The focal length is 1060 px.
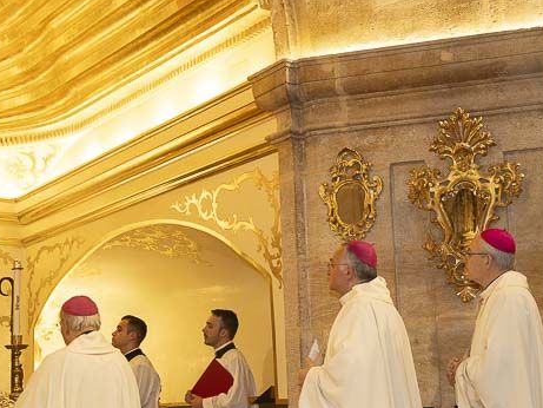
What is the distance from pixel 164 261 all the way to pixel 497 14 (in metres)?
5.44

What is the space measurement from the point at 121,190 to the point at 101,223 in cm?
66

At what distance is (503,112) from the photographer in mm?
6537

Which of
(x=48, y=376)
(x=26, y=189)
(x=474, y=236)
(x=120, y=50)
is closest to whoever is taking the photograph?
(x=48, y=376)

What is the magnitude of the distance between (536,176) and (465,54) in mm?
876

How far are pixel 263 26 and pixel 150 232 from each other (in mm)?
2586

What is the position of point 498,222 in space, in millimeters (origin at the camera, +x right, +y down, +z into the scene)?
(1400, 111, 6415)

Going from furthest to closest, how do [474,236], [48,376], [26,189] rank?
[26,189] → [474,236] → [48,376]

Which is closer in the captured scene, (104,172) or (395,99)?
(395,99)

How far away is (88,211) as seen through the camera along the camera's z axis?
11.4 m

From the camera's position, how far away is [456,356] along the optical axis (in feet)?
20.9

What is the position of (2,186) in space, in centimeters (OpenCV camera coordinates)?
(-319, -19, 1294)

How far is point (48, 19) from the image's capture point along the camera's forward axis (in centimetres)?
1121

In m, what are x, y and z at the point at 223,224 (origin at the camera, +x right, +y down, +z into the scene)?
(-0.40, 0.18, 9.06)

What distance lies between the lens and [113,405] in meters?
5.31

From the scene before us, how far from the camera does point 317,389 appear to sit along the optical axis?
486 centimetres

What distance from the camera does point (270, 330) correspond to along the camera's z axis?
9610mm

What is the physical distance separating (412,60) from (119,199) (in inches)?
188

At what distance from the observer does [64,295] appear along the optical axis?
12.2 m

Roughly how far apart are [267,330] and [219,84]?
227cm

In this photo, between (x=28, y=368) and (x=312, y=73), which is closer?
(x=312, y=73)

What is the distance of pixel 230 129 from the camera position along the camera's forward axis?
29.1 ft

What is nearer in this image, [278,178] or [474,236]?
[474,236]
